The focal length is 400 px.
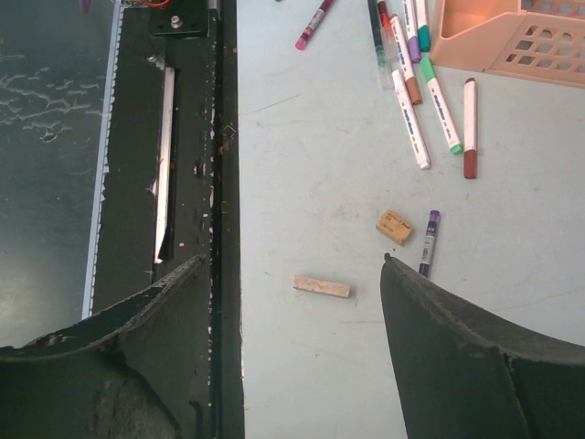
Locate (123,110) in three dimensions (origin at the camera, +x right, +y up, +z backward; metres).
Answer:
(-0.193, 0.125, -0.452)

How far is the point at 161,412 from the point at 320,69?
439mm

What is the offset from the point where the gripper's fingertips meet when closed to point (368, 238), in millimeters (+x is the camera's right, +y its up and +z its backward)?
(78, -2, -258)

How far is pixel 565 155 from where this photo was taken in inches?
16.84

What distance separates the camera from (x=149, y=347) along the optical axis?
3.45 inches

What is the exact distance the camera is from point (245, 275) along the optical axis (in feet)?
1.32

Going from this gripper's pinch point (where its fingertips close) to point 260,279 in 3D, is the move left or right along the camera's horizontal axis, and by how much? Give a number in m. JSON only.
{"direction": "left", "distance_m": 0.032}

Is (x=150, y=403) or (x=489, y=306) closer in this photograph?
(x=150, y=403)

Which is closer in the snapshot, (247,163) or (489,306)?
(489,306)

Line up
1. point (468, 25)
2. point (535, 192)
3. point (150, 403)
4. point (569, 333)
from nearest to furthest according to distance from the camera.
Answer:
point (150, 403) < point (569, 333) < point (535, 192) < point (468, 25)

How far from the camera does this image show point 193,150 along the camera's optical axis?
43.9 cm

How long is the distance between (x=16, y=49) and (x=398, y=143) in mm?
471

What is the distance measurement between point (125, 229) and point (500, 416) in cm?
40.7

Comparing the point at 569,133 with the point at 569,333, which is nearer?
the point at 569,333

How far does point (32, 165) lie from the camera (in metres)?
0.43

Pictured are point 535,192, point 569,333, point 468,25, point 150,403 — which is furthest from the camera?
point 468,25

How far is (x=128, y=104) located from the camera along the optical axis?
454 mm

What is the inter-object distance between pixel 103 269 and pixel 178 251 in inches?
3.02

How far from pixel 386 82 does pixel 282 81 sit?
4.75 inches

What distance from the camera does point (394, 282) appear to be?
0.412 feet

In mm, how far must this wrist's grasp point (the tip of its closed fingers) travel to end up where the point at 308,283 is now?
234

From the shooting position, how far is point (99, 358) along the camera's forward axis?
0.217ft

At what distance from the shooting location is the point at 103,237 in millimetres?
410

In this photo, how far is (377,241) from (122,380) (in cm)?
35.2

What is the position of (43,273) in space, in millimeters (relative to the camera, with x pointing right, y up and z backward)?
(-253, -54, -402)

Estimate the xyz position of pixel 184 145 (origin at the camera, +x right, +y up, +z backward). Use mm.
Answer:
(-121, 82, -441)

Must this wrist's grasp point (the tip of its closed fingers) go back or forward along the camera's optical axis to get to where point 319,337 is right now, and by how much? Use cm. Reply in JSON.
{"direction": "forward", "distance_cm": 23.2}
